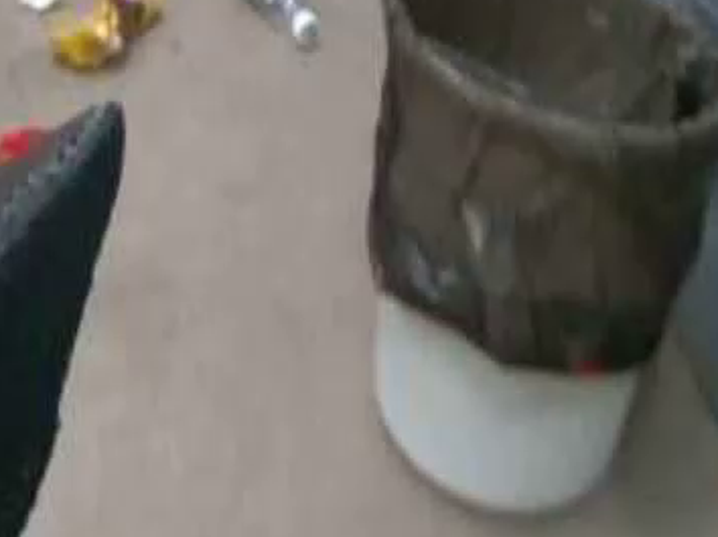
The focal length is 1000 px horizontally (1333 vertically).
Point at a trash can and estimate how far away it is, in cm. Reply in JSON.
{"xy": [540, 199], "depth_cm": 61.1}
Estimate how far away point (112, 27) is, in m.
1.105
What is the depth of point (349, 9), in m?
1.334
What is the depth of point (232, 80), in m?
1.129
